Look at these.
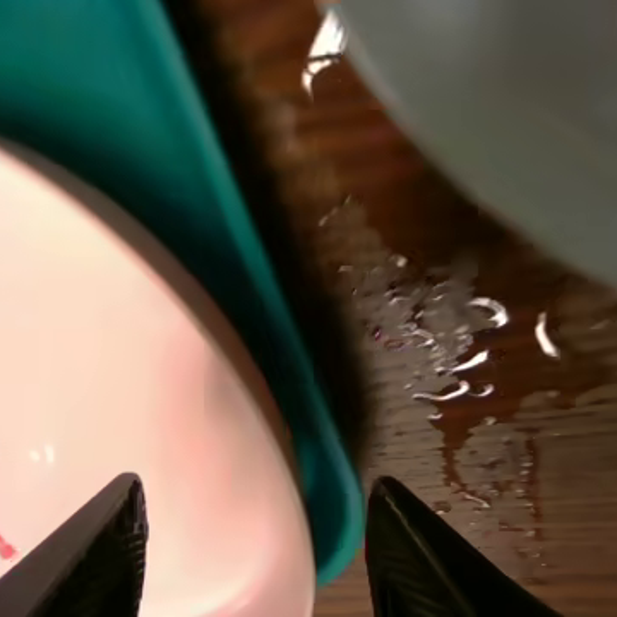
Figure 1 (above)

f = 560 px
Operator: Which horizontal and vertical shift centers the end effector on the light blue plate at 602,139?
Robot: 5.8 cm right and 5.8 cm up, then it's aligned.
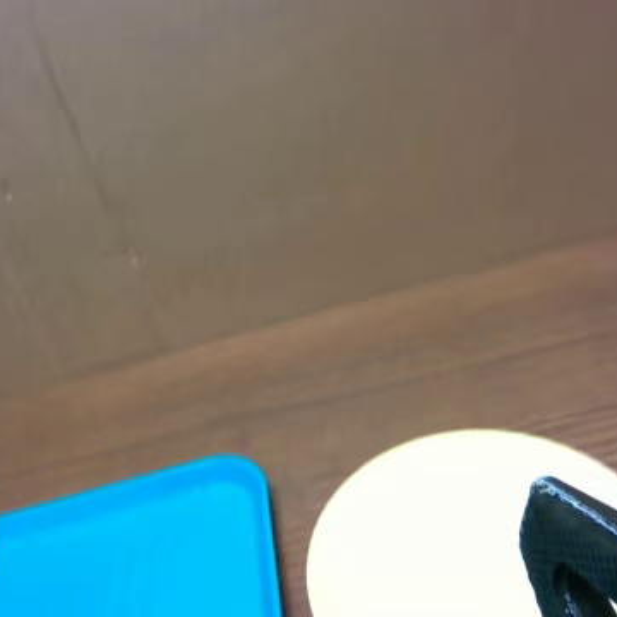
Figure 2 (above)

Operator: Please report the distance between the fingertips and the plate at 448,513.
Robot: About 28.8 cm straight-line.
